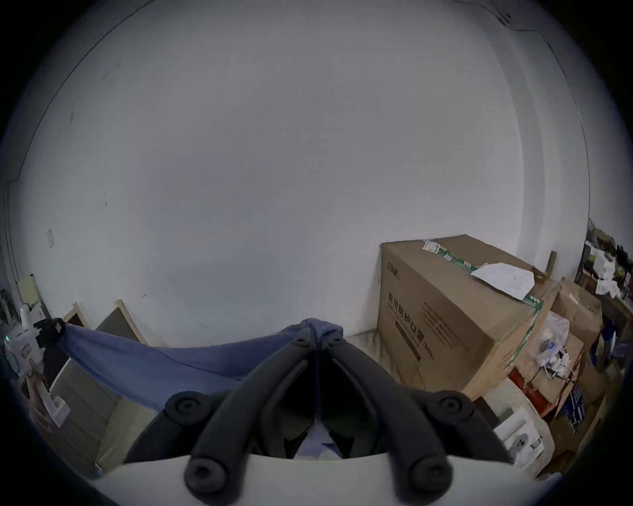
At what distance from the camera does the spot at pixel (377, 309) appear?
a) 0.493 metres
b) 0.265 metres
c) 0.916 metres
c

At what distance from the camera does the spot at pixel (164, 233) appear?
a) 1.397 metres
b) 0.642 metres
b

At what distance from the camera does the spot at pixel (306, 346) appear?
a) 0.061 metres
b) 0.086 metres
b

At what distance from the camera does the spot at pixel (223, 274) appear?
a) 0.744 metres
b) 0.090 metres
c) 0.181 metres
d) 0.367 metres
a

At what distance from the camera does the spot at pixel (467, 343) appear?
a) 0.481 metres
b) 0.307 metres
b

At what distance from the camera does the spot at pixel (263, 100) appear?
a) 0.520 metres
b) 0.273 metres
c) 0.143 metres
a

